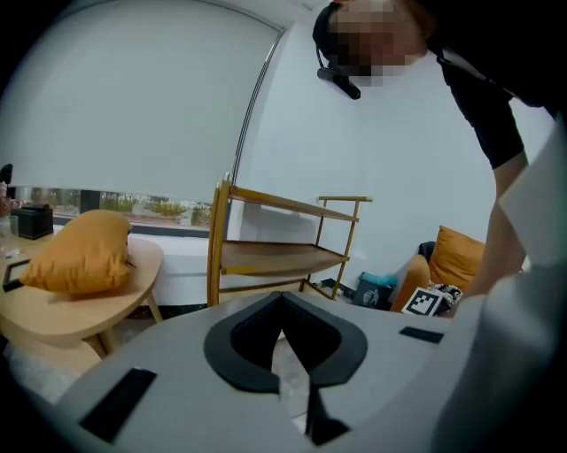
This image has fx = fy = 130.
Looking at this photo, is point [273, 274] or point [359, 224] farther from where the picture was taken? point [359, 224]
Estimate the distance that separates point [291, 165] and point [178, 310]. [inches] Leave out the unit. 40.2
is the camera less than 62 inches away from point [291, 165]
Return a boolean. True
How far into the scene is point [314, 170], counting from the camera? [inches] Leave out the unit. 33.8
How do point [178, 310] and point [304, 306] compare, which is closer to the camera? point [304, 306]
Please report the distance between the lens and point [165, 276]. [inches] Leave out the unit. 18.3
Find the distance between point [165, 276] and point [273, 274]. [inches] Leave out the unit. 19.8
How far is point [304, 306] to point [359, 224]? [inches] Leave out the unit. 49.0
